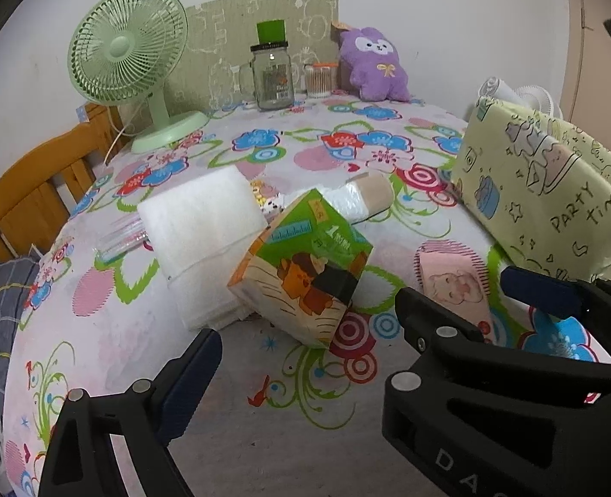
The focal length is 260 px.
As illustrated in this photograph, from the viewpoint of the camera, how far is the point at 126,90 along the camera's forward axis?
29.3 cm

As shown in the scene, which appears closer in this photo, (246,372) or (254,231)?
(246,372)

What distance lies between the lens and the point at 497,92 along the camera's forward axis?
47.2cm

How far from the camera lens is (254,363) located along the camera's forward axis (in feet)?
0.420

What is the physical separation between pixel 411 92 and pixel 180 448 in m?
0.833

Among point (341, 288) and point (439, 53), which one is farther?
point (439, 53)

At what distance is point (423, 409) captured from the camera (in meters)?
0.045

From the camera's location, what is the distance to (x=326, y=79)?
1.598ft

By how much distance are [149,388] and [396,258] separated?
158 mm

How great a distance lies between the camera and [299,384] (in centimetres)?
11.9

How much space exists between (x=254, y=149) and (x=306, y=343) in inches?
10.73

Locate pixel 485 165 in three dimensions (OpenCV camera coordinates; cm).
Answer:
(13.6, -6.6, 16.1)

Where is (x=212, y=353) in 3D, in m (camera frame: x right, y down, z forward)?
(-0.040, 0.044, 0.101)

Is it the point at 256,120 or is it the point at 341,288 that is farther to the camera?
the point at 256,120

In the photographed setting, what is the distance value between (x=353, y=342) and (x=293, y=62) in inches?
24.52

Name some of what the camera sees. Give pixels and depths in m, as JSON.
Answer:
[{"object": "tissue box", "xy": [302, 267], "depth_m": 0.130}]

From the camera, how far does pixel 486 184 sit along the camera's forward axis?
0.165 metres

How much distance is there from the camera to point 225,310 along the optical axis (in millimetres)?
137
